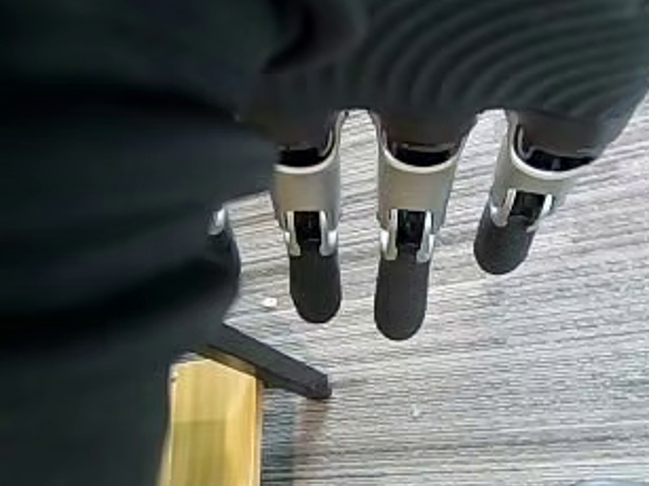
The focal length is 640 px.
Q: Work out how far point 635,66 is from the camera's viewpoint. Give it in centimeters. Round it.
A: 8 cm or so.
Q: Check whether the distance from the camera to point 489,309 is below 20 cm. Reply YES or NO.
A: NO
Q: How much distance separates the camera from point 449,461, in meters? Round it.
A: That's 0.53 m.
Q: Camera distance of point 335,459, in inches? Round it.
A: 23 in from the camera.
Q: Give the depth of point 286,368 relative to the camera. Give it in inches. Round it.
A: Its depth is about 22 in.
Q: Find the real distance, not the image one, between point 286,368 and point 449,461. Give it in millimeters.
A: 166 mm
